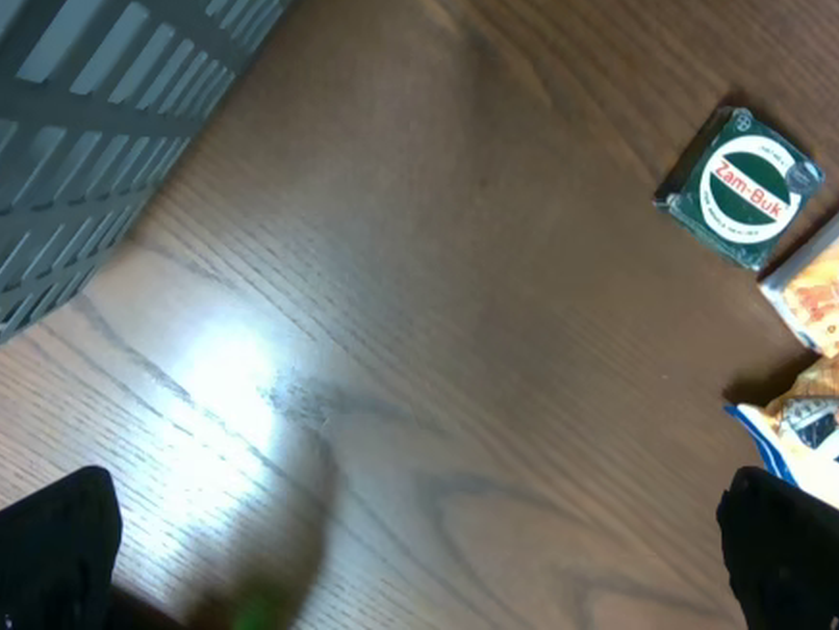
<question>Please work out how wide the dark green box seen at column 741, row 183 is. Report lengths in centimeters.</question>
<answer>6.5cm</answer>
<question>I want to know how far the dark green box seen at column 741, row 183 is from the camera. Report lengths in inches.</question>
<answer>Approximately 12.9in.</answer>
